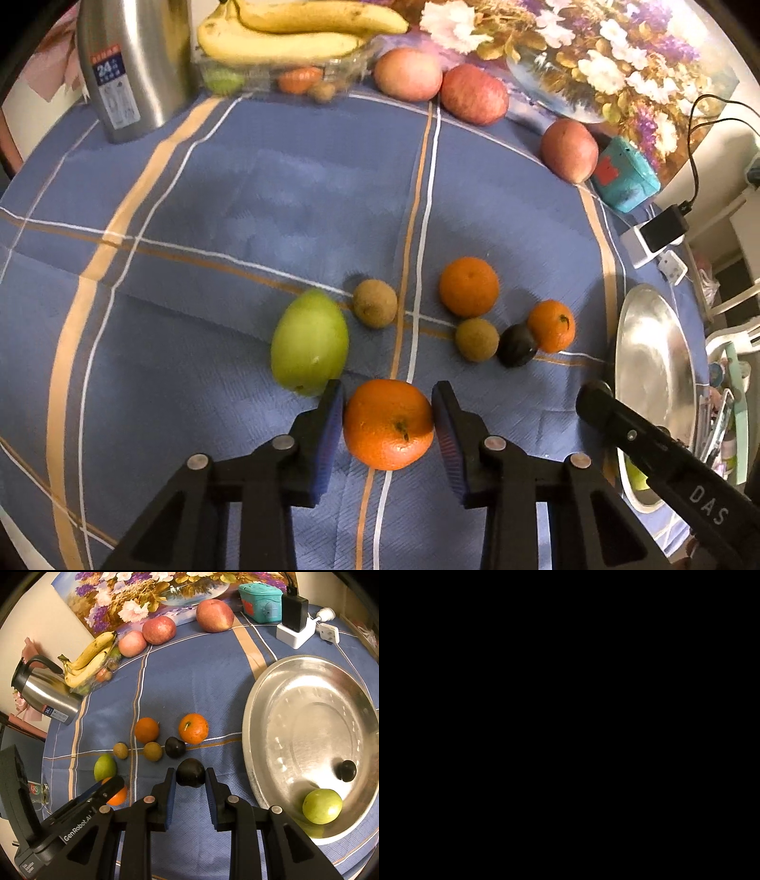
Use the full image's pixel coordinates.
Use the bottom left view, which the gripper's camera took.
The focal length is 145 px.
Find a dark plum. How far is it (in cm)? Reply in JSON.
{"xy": [191, 776], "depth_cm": 11.7}
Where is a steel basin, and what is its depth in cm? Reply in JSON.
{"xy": [265, 695], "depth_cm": 15.0}
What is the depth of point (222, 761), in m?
0.164
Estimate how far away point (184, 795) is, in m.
0.166
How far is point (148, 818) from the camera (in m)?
0.066
